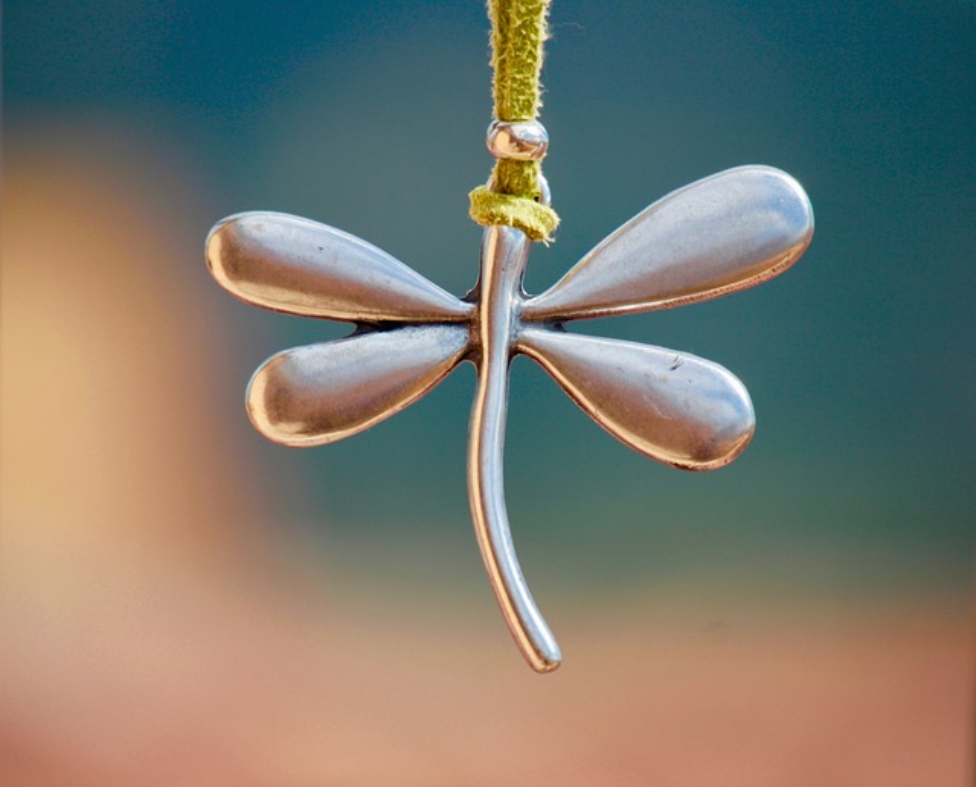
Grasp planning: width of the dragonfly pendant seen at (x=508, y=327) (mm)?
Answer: My estimate is 40 millimeters.
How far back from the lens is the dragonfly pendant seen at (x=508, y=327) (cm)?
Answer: The camera is 12.5 centimeters from the dragonfly pendant seen at (x=508, y=327).
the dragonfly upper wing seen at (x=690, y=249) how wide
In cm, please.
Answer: The dragonfly upper wing seen at (x=690, y=249): about 0.8 centimeters.
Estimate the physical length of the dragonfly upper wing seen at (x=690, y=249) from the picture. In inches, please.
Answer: About 0.9 inches.
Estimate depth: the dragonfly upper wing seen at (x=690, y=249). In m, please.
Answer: 0.125 meters or so.
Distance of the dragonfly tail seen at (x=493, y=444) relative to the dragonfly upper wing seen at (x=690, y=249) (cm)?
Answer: Looks like 2.0 centimeters.
